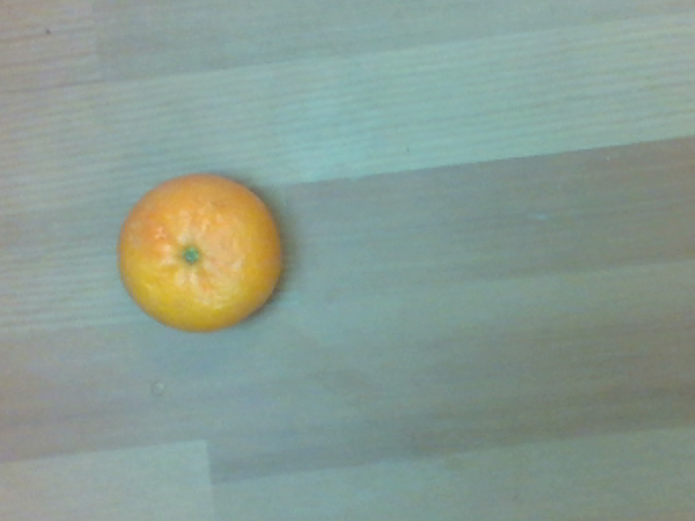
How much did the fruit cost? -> Can't tell from the photo.
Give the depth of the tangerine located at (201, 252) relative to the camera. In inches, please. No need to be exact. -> That's 16 inches.
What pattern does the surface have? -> It has a wood-grain pattern with lighter and darker planks.
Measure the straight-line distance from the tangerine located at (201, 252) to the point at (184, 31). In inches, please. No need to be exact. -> ~3 inches
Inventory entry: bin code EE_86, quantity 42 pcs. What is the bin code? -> EE_86
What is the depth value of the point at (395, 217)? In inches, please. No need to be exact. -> Its depth is about 17 inches.
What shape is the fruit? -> Round, nearly circular.
